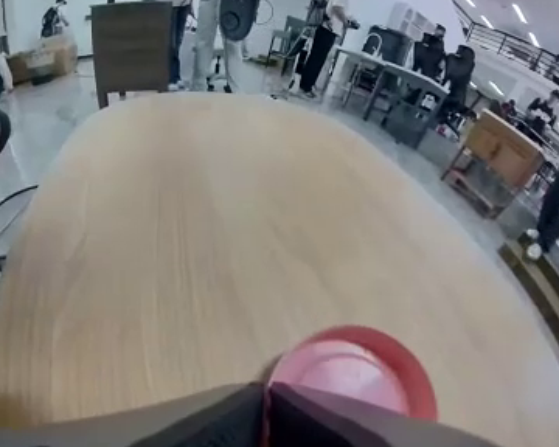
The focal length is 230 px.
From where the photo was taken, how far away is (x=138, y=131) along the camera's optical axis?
0.288 meters

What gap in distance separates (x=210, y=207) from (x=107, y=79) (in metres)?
1.665

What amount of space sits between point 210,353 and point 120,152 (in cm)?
24.8

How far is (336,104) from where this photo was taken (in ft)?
10.635

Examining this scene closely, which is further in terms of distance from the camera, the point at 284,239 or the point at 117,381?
the point at 284,239

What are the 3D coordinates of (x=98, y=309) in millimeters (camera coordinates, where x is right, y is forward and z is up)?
(-104, 107, -45)

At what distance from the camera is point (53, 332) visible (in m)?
0.088

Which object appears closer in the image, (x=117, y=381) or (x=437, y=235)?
(x=117, y=381)

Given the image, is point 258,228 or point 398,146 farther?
point 398,146

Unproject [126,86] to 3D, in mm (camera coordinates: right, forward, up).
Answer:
(-929, 1268, 906)

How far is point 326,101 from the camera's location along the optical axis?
10.678 ft

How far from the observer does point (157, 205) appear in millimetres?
184

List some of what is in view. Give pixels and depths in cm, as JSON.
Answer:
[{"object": "round pale-wood bench", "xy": [197, 242], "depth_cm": 16.2}]

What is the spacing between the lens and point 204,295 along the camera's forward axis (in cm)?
13.2

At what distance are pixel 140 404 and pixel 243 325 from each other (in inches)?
2.67

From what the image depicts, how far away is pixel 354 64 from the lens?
3.340 meters

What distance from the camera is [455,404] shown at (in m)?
0.106

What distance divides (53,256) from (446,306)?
30.9 cm
